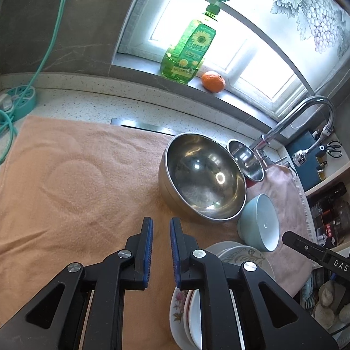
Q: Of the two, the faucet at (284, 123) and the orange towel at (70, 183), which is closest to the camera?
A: The orange towel
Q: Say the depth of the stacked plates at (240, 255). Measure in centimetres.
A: About 22.4 centimetres
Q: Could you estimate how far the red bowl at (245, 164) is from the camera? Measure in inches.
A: About 14.5 inches
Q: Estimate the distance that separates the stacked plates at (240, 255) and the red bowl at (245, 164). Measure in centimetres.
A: About 21.9 centimetres
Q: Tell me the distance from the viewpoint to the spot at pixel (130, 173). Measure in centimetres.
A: About 25.4 centimetres
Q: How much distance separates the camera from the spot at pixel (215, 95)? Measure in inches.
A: About 18.4 inches
